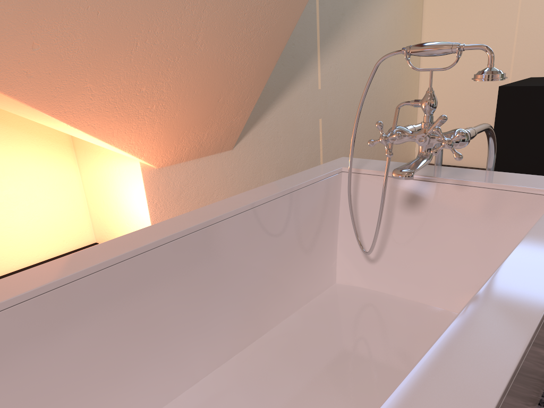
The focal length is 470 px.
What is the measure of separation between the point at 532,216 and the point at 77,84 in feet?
4.50

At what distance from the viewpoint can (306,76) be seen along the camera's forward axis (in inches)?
115

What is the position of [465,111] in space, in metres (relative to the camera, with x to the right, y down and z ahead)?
(1.66, -0.95, 4.03)

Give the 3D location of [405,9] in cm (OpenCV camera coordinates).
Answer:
(107, -170, 376)

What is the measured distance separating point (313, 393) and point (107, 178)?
1638 mm

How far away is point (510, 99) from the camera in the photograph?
2779 mm

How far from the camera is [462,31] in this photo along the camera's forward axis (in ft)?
12.6

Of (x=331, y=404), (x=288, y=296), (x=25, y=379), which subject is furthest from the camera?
(x=288, y=296)

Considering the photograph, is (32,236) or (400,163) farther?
(32,236)

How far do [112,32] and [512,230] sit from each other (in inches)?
50.3

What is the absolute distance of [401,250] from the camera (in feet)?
4.74

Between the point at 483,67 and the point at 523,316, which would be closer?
the point at 523,316

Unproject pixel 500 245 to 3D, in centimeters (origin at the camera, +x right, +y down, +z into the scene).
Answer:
(61, 6, 127)

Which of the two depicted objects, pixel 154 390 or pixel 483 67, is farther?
pixel 483 67

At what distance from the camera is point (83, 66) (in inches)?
56.6

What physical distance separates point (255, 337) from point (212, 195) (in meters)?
1.31

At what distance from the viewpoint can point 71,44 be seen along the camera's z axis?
1.36 meters

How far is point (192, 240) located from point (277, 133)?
1.82 meters

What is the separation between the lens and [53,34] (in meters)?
1.29

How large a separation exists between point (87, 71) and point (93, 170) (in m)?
0.97

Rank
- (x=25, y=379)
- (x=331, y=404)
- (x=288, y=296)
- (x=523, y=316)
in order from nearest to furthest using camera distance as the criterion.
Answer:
(x=523, y=316) → (x=25, y=379) → (x=331, y=404) → (x=288, y=296)

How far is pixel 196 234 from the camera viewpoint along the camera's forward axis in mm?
1077

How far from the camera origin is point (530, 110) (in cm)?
273
